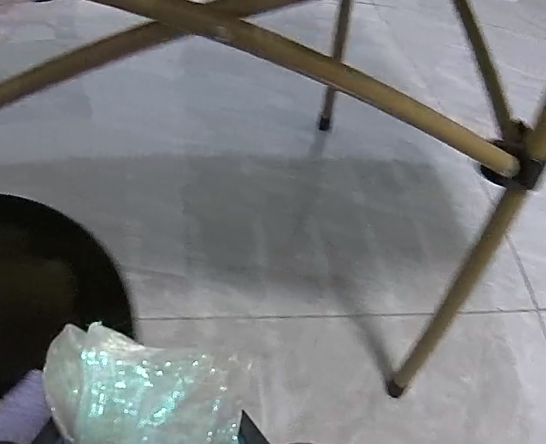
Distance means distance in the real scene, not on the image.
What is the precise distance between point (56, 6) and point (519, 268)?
3.208ft

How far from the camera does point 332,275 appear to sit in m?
0.64

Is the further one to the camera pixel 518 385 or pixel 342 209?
pixel 342 209

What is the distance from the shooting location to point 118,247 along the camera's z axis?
619 millimetres

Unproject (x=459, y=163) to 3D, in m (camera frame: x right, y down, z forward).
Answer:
(0.293, -0.096, 0.823)

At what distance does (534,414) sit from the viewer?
55.3cm

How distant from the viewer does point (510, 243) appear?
0.72 m

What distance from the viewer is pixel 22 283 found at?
1.113ft

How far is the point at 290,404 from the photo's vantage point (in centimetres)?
52.1

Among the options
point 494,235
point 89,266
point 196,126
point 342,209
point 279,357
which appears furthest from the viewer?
point 196,126

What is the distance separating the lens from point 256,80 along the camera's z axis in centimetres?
88.6

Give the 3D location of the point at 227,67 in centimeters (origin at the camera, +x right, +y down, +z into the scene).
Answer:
(-6.9, -26.1, 90.3)

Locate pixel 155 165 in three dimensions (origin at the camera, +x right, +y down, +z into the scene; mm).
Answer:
(-154, -77, 719)

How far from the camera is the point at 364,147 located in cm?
80.8

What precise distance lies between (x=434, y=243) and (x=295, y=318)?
0.757ft

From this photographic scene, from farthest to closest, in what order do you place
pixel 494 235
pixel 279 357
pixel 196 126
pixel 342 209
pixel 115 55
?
1. pixel 196 126
2. pixel 342 209
3. pixel 279 357
4. pixel 494 235
5. pixel 115 55

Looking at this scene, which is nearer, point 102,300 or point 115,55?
point 115,55

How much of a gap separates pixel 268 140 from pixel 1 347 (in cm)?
49.7

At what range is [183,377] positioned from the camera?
11.6 cm

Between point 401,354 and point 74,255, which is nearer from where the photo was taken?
point 74,255

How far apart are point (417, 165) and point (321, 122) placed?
15.5 cm

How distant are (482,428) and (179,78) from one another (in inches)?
26.40

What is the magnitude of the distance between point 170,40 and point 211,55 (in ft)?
2.33
